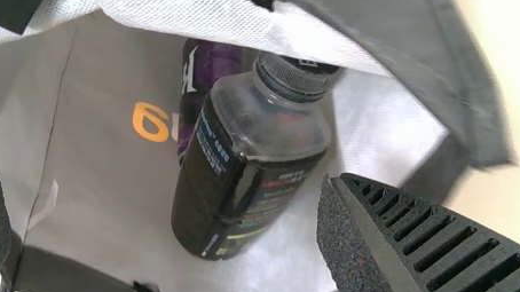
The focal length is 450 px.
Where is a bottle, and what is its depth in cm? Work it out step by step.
Pixel: (246, 173)
Edges: (192, 133), (306, 177)
Span in pixels = √((306 − 192)² + (177 − 133)²) = 122 px
Actual span ≈ 7.2 cm
Depth = focal length × actual span / span in pixels = 450 × 7.2 / 122 = 26.6 cm
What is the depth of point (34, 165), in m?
0.246
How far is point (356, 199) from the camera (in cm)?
10.0
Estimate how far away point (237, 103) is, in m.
0.240
